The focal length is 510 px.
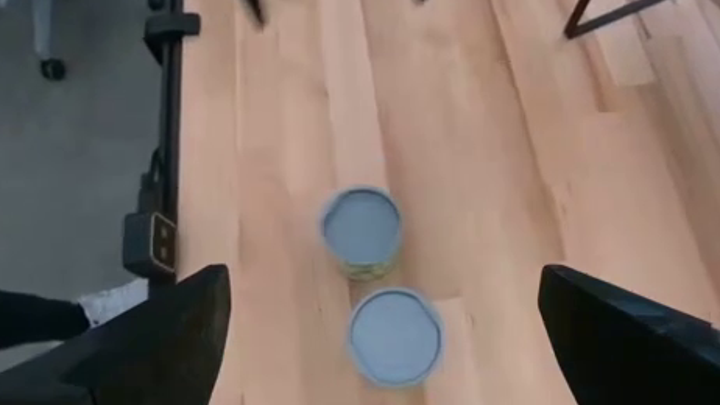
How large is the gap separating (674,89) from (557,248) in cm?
20.9

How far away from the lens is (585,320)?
94 millimetres

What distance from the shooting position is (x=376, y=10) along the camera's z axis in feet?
1.774

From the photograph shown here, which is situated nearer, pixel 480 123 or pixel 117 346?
pixel 117 346

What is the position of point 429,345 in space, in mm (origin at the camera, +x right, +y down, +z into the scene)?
(45, 94, 334)

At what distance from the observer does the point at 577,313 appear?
97mm

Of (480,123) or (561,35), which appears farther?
(561,35)

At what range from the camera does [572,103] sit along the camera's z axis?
48.9 cm

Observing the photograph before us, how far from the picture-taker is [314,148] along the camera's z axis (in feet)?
1.565

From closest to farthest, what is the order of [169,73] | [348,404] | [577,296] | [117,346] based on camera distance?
1. [117,346]
2. [577,296]
3. [348,404]
4. [169,73]

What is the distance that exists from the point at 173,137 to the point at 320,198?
0.522 ft

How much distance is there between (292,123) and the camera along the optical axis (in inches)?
19.23

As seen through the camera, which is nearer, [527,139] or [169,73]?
[527,139]

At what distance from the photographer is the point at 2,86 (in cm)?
156.4

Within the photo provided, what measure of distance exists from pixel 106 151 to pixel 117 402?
1579mm

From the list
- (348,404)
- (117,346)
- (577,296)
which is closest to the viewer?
(117,346)

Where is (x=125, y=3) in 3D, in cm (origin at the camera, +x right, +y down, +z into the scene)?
(-80.0, -67.9, 168.3)

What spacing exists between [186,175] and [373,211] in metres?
0.190

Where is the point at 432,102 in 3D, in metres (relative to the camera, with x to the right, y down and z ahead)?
(0.070, -0.098, 0.494)

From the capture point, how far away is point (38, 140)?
4.858ft

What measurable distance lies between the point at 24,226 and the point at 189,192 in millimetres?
1202

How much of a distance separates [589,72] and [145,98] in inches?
53.82

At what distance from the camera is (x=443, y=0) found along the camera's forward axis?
542mm
